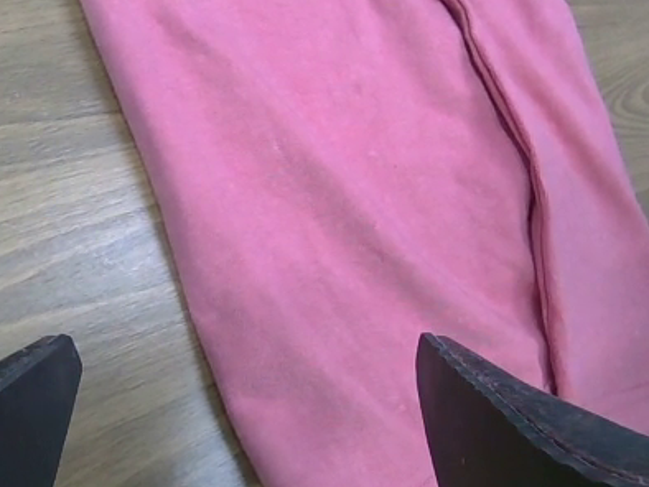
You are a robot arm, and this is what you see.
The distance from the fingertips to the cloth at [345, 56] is 14.3 cm.
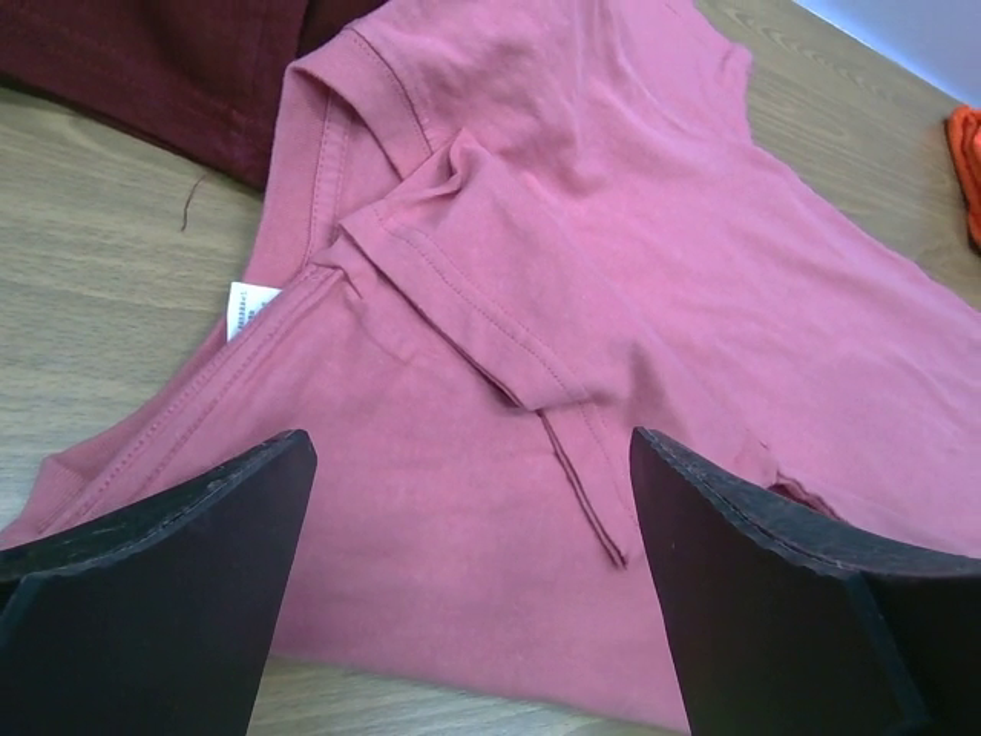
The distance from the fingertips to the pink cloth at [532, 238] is 10.7 cm.
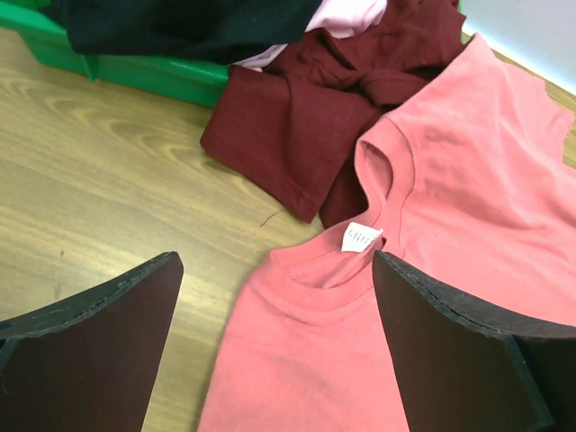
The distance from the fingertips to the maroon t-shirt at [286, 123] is 14.2 cm.
